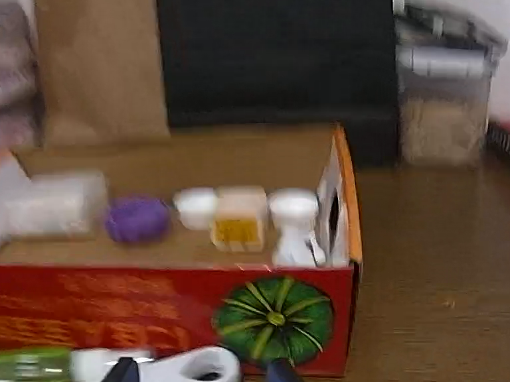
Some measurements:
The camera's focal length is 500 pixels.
Would you mind estimating how wide the purple ball is? Give it in millimetres. 54 millimetres
what's the real distance the purple ball at column 134, row 218 to the red box at column 160, row 305
Give it in millimetres. 176 millimetres
Tell me the distance from the camera to the purple ball. Give it in millimetres. 411 millimetres
